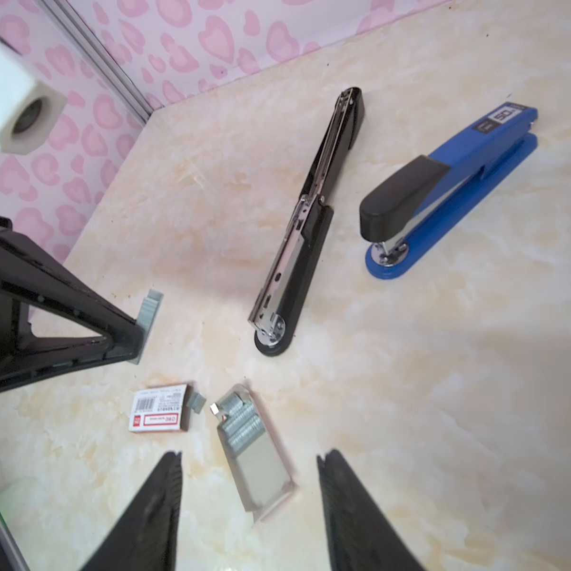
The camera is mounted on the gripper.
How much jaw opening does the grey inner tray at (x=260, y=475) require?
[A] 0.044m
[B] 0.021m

A

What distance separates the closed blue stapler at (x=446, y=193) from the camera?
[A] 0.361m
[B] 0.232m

B

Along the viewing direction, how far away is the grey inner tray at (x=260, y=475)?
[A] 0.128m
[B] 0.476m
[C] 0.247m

C

